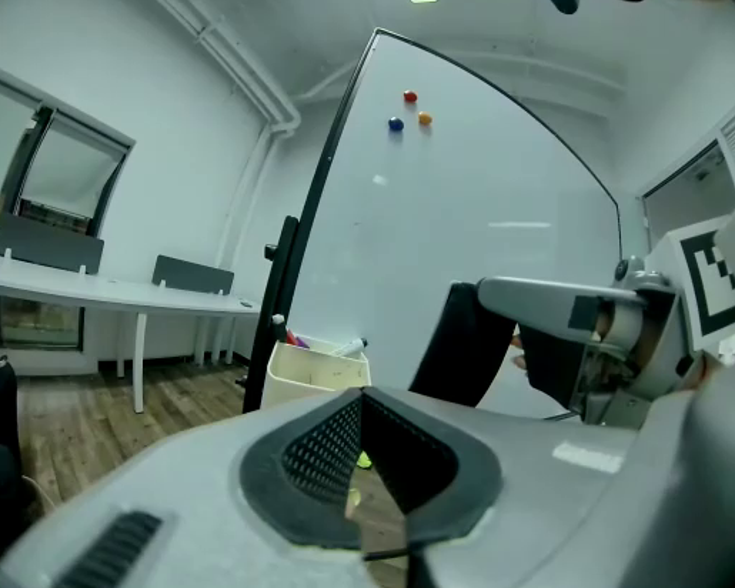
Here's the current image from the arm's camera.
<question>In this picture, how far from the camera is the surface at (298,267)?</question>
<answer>~0.305 m.</answer>
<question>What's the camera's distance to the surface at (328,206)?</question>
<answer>~0.314 m.</answer>
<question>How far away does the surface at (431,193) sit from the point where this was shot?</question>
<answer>~0.352 m.</answer>
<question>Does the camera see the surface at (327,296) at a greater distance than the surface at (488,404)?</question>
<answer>No.</answer>
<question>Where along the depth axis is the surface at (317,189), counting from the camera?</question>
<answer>~0.307 m.</answer>
